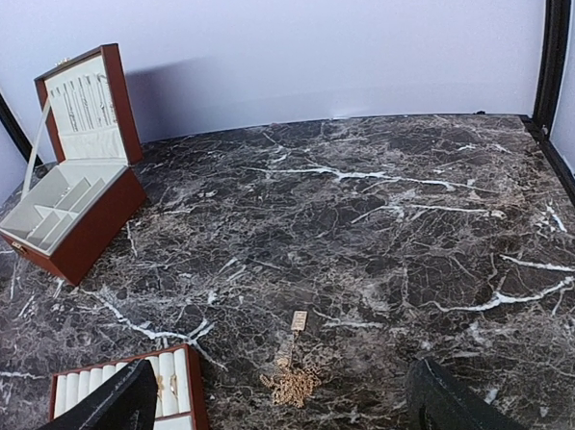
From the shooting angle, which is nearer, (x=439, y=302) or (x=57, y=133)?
(x=439, y=302)

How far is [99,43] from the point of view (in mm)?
492

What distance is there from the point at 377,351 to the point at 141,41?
578mm

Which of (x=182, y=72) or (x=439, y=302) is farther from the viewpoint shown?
(x=182, y=72)

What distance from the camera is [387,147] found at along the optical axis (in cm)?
41.9

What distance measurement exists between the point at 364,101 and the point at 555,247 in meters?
0.36

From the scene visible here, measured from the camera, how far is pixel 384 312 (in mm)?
257

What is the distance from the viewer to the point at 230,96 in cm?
54.0

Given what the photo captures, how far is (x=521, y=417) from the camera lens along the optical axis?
0.535 ft

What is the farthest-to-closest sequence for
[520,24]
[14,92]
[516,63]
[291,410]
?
[14,92], [516,63], [520,24], [291,410]

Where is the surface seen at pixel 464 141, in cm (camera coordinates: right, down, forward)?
(23.9, -9.8, 39.5)

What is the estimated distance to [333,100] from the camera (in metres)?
0.51

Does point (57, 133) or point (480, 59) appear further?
point (57, 133)

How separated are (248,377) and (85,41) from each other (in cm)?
63.4

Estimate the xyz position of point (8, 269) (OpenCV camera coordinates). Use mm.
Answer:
(-475, 95, 417)

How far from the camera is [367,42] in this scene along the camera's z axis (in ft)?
1.42

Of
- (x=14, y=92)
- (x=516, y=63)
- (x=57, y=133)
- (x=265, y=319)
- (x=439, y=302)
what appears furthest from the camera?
(x=14, y=92)

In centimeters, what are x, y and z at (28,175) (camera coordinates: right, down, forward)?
(-45.0, -6.8, 44.9)

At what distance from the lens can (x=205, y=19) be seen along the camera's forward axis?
0.45m

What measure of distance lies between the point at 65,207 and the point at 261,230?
1.138 ft

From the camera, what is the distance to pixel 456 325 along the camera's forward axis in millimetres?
231

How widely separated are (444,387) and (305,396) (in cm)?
17.4

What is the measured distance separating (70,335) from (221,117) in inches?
17.07
